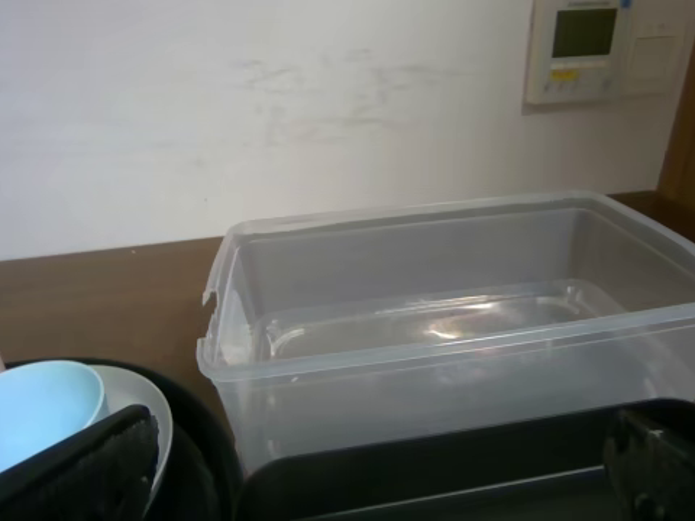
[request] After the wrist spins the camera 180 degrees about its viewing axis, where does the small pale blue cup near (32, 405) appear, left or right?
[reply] Right.
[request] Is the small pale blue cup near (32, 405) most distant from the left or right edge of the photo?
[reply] Right.
